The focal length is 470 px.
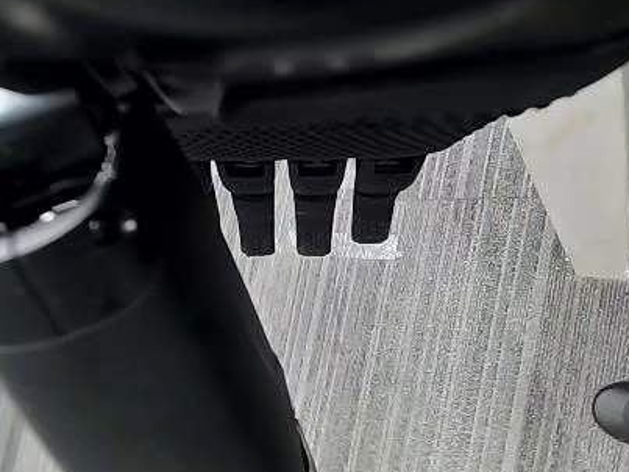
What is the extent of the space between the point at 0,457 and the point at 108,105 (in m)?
1.555

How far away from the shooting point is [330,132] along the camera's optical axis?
0.083m

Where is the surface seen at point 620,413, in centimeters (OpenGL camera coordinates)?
(31.8, -18.6, -49.7)

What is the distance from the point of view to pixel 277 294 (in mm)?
831

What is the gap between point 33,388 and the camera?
0.050 meters

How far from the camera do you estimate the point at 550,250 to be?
604mm

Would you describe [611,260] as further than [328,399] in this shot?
No

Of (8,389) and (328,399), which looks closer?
(8,389)

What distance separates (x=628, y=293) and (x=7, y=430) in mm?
1458

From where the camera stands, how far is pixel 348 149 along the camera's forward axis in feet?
0.298

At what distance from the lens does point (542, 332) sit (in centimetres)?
57.9

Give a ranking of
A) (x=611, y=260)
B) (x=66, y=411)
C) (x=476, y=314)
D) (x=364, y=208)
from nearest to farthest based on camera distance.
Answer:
(x=66, y=411)
(x=364, y=208)
(x=611, y=260)
(x=476, y=314)

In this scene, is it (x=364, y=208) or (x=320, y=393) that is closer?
(x=364, y=208)

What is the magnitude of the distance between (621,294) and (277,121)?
599 mm

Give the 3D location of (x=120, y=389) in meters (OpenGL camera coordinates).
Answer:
(-0.022, -0.018, -0.051)

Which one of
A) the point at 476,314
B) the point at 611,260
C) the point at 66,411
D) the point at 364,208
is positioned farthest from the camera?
the point at 476,314

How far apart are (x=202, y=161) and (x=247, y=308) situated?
0.037m

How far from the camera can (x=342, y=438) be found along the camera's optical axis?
679 mm

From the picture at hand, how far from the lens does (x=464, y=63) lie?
5.4 centimetres

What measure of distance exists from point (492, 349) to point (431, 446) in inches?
5.91

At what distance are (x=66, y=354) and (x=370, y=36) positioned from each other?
4.5cm

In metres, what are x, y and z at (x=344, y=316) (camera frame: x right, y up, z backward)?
(0.045, -0.129, -0.741)

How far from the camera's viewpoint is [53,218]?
1.78 inches
